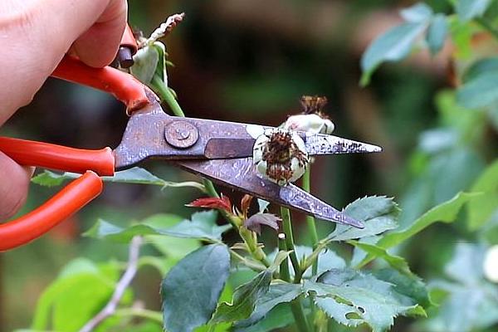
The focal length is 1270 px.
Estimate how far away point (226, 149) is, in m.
0.53
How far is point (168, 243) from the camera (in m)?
0.75
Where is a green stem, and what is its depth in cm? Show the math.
Position in the image: (207, 183)
Edges: (153, 76), (265, 266)
Span in pixels = sqrt((265 - 153)**2 + (266 - 76)**2) = 221 px
Physical span ~ 9.2 cm
Depth = focal length * physical span / span in pixels = 1270 * 9.2 / 221 = 52.9 cm
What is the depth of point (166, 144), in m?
0.54
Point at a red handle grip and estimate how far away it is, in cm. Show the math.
Position in the image: (104, 81)
Edges: (59, 64), (148, 98)
Span in pixels = sqrt((148 - 59)**2 + (98 - 64)**2) = 95 px
Physical span ~ 4.0 cm
Depth = focal length * physical span / span in pixels = 1270 * 4.0 / 95 = 53.5 cm
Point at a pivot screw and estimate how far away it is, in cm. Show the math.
Position in the image: (181, 134)
Edges: (164, 132), (198, 136)
Span in pixels = sqrt((198 - 164)**2 + (136 - 132)**2) = 34 px
Physical span ~ 1.4 cm
Depth = focal length * physical span / span in pixels = 1270 * 1.4 / 34 = 52.3 cm
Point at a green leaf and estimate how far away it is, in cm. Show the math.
Position in the image: (118, 178)
Edges: (31, 178), (202, 185)
Span in pixels = sqrt((202 - 31)**2 + (185 - 178)**2) = 171 px
Physical span ~ 7.6 cm
Depth = focal length * physical span / span in pixels = 1270 * 7.6 / 171 = 56.4 cm
